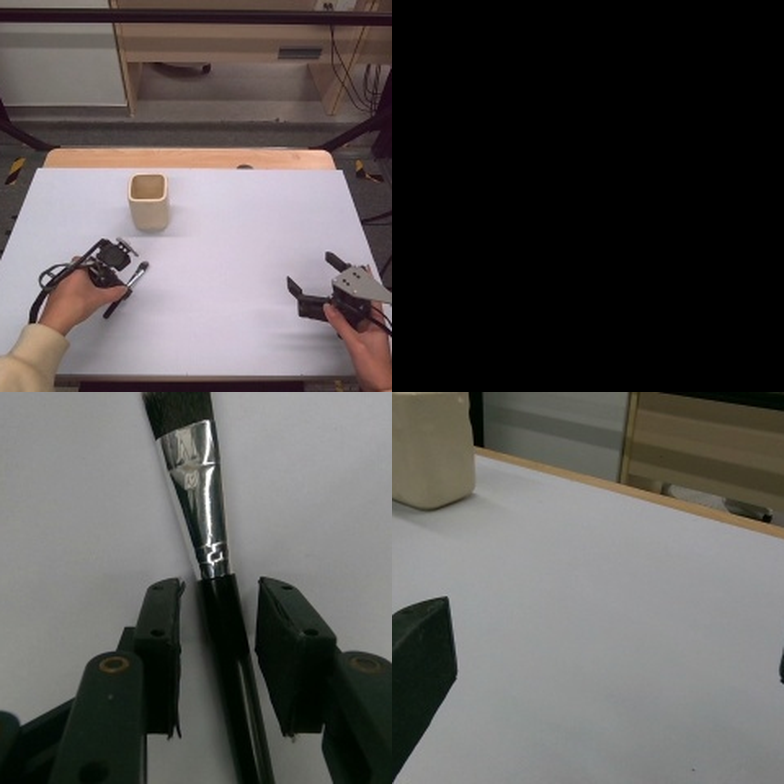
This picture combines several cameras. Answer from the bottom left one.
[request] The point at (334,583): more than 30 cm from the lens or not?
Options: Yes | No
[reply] No
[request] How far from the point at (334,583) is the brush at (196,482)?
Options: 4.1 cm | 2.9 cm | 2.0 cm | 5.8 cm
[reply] 5.8 cm
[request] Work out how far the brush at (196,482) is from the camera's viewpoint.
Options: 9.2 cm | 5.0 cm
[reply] 9.2 cm
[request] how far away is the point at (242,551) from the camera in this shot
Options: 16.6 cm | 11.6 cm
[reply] 11.6 cm
